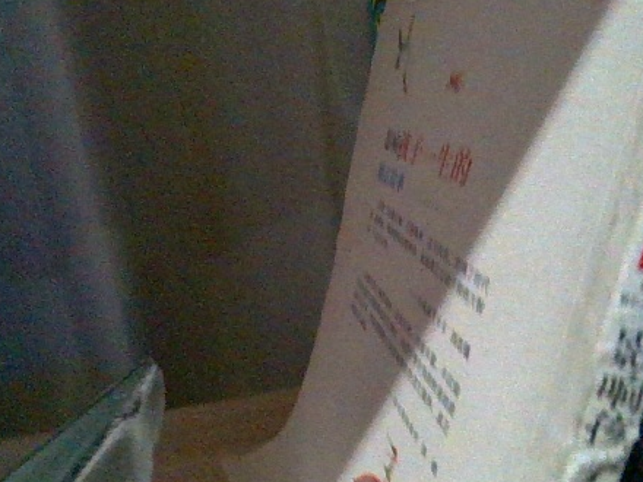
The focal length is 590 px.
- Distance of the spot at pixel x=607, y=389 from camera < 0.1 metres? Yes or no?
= yes
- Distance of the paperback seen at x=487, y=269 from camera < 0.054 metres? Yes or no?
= no
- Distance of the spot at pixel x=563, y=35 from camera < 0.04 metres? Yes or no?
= no
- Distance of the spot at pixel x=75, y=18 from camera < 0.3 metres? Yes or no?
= no
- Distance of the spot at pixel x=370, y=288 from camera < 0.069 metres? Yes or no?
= no
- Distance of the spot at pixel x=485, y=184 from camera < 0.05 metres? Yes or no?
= no
